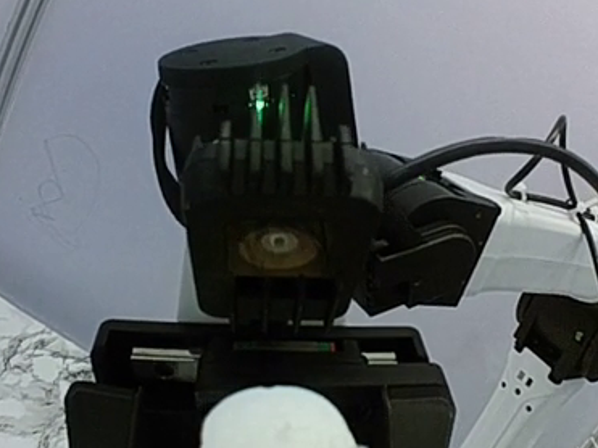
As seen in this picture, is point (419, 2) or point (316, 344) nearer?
point (316, 344)

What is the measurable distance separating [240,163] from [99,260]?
700 mm

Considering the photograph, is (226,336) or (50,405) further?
(50,405)

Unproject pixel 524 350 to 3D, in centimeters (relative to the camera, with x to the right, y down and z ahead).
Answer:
(19.5, 10.8, 43.3)

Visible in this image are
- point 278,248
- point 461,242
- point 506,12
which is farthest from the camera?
point 506,12

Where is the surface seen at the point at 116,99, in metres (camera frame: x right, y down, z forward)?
(-0.244, -0.168, 0.690)

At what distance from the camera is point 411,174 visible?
24.3 centimetres

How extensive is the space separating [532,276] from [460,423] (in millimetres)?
497

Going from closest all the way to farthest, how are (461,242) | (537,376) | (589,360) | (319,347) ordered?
1. (319,347)
2. (461,242)
3. (589,360)
4. (537,376)

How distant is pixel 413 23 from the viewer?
62.5 centimetres

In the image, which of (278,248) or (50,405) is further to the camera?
(50,405)

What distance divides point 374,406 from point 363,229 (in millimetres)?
66

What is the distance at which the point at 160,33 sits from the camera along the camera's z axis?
667 mm

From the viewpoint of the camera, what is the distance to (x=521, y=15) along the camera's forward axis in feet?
1.982

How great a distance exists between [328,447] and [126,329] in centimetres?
11.7

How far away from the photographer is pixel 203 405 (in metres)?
0.140

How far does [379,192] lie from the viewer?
0.100 metres

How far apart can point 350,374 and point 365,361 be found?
1.1cm

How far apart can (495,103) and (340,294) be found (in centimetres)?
58.2

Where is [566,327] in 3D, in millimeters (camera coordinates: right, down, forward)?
(215, 83, 397)

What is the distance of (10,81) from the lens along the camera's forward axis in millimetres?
697

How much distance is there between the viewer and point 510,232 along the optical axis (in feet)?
0.901

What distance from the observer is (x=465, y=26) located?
61.7cm
